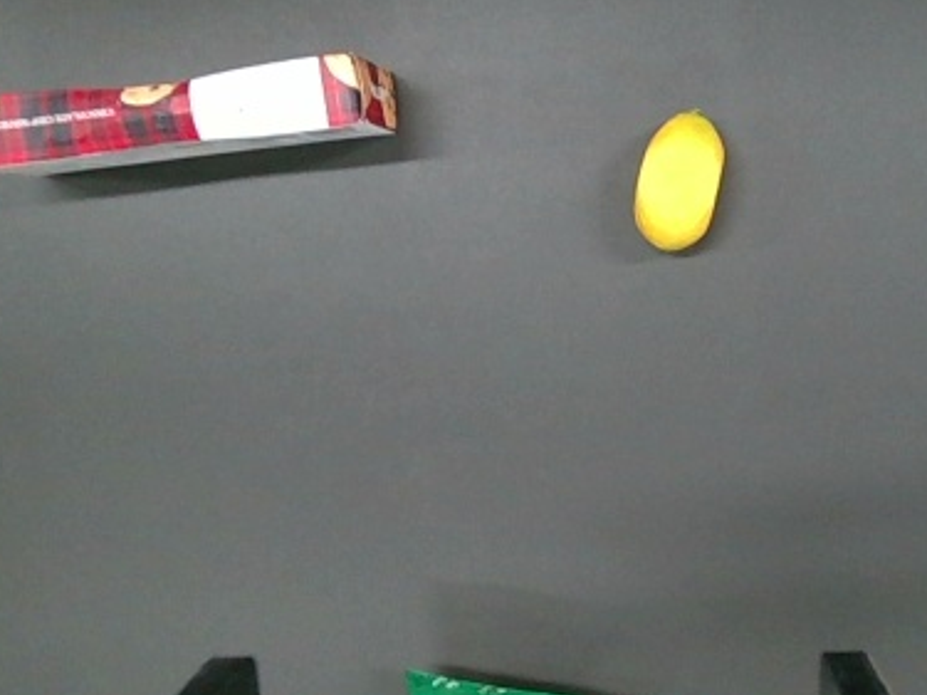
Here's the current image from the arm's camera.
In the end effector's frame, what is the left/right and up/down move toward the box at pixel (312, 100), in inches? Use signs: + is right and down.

[-5.8, -5.0]

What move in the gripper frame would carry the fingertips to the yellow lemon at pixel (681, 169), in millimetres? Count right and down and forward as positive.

[61, -90, 427]

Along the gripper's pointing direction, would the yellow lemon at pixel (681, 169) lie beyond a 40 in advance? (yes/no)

no

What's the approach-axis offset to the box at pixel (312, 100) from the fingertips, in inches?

15.6

